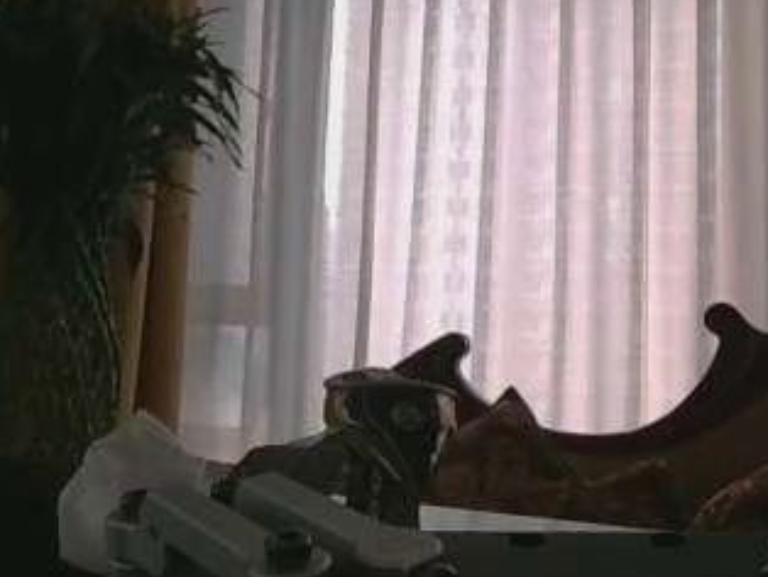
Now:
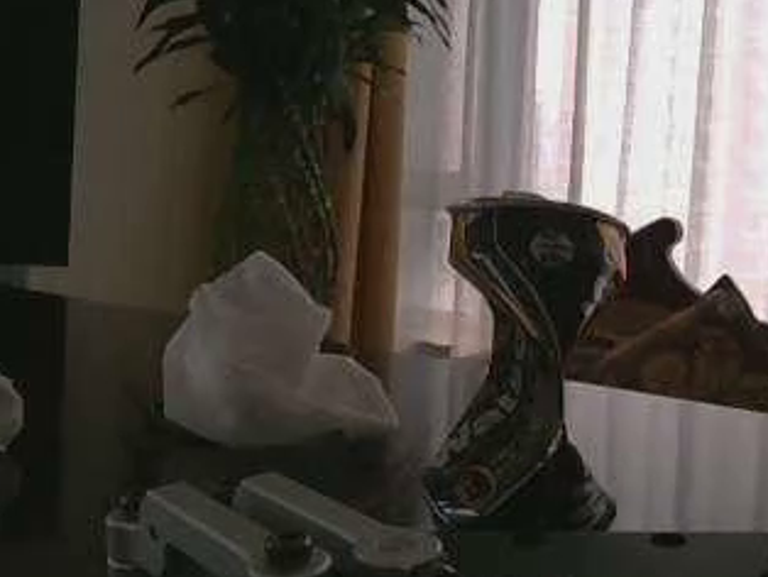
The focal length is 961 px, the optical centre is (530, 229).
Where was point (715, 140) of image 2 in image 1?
[497, 255]
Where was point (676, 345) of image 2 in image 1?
[467, 456]
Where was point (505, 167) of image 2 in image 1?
[294, 280]
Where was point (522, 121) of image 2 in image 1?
[311, 235]
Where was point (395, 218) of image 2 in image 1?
[178, 334]
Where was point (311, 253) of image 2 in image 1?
[93, 374]
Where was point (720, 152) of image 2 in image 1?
[502, 266]
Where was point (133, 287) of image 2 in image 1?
out of view
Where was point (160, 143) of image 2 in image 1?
out of view
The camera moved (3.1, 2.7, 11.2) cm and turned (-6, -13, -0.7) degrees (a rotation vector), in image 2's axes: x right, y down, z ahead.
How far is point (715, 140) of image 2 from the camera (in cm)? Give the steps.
In image 1: (497, 255)
Lens distortion: small
Without the rotation = (497, 255) rotated by (6, 13, 0.7) degrees = (718, 154)
Disparity in y = 154 - 140 = 14 px
Pixels from centre = 154 - 229 = -75 px
Depth = (focal length * move down - pixels from centre * move ahead) / disparity = (961 * 2.7 - (-75) * 11.2) / 14 = (2594.7 - (-840)) / 14 = 3434.7 / 14 = 245.3 cm
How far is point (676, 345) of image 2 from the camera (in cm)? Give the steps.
In image 1: (467, 456)
Lens distortion: small
Without the rotation = (467, 456) rotated by (6, 13, 0.7) degrees = (684, 354)
Disparity in y = 354 - 345 = 9 px, too small to triangulate
Depth by eye ≈ 148.6 cm
